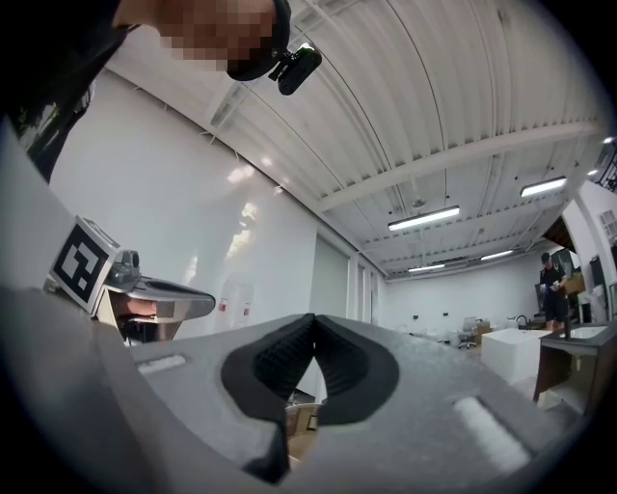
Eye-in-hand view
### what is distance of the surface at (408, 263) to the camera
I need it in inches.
179.0 in

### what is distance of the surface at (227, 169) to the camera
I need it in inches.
58.6 in

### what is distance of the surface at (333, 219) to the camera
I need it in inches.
113.7 in

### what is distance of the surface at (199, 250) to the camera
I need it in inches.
44.3 in

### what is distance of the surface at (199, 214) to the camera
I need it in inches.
46.3 in

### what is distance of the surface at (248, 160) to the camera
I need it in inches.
69.2 in

